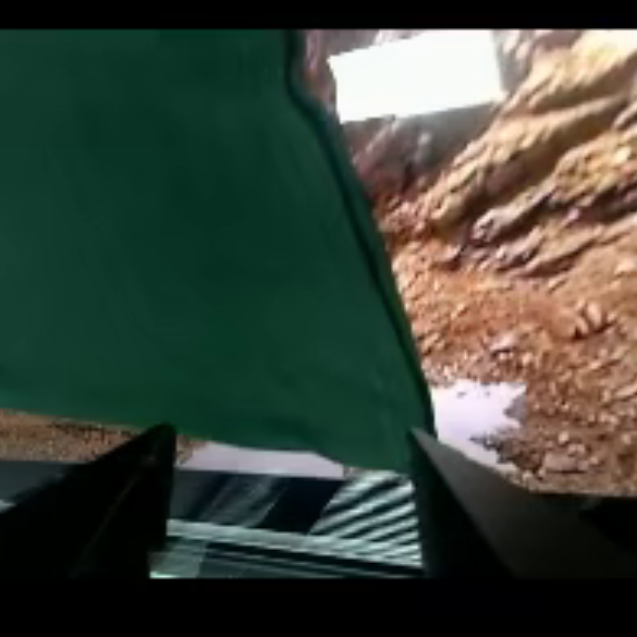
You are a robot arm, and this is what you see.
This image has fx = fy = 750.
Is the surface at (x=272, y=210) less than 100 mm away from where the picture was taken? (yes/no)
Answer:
no
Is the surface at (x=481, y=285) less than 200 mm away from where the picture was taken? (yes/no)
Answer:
no
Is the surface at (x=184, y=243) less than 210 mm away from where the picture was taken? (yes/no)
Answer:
no
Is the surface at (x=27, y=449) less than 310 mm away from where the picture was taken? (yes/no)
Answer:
no
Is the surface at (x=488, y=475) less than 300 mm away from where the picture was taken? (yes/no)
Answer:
yes
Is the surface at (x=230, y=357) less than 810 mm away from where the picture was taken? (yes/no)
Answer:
yes
